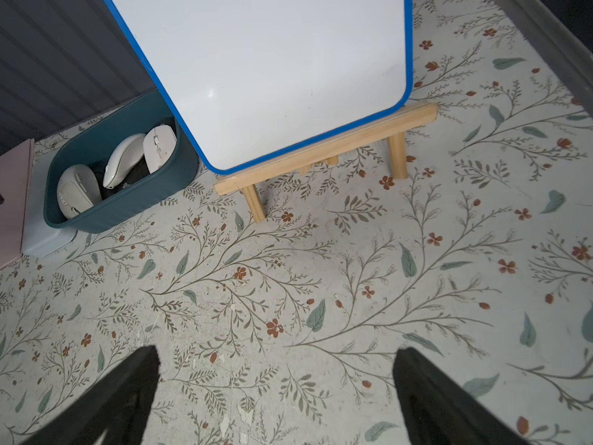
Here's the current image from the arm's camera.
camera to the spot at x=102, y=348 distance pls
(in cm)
about 32.1 cm
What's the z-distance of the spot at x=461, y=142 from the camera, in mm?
about 307 mm
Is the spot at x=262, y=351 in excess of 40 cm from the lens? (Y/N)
N
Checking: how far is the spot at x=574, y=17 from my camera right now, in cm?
about 36.5 cm
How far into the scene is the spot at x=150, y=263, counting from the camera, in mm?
about 350 mm
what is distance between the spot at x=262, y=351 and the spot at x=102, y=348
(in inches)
about 9.1 in
